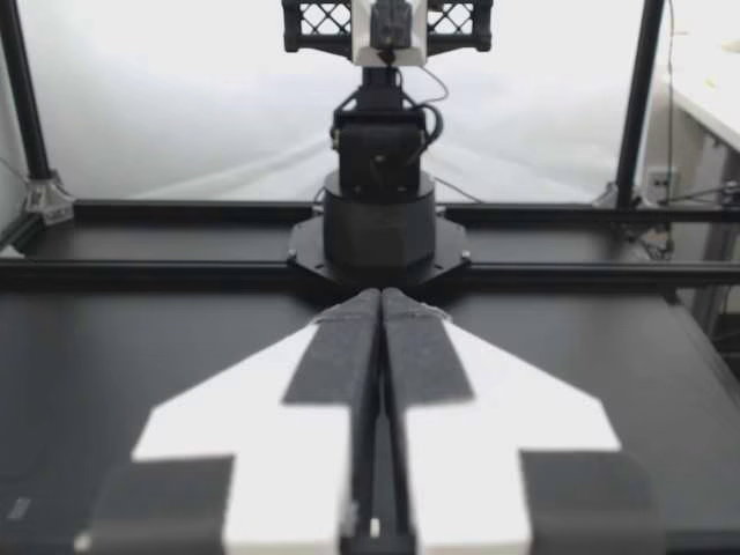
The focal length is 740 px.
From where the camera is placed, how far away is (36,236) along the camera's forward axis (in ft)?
2.952

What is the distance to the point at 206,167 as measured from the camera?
107.8 cm

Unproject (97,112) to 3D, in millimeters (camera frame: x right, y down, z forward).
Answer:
(-399, -218, 997)

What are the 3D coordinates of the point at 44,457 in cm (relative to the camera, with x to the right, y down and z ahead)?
(-26.1, 13.8, 55.3)

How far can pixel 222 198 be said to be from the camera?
1.101 meters

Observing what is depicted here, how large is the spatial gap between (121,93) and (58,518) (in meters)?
0.658

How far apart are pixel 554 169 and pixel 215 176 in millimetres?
497

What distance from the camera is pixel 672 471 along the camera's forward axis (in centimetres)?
53.9

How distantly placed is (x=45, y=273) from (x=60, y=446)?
0.964ft

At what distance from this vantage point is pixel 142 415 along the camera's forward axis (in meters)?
0.598

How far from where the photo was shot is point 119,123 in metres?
1.012

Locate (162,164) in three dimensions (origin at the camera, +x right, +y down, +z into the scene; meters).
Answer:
(-0.330, -0.156, 1.056)

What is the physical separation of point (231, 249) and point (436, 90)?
395 millimetres

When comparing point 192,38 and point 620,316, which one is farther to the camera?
point 192,38

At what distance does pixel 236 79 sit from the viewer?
103.2cm

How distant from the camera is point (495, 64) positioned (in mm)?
1026

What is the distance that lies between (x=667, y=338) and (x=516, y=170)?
455 millimetres

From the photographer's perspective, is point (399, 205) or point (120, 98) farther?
point (120, 98)

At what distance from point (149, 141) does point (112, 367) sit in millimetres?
474

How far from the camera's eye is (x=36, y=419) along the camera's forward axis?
0.591 meters

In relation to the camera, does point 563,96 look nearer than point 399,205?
No
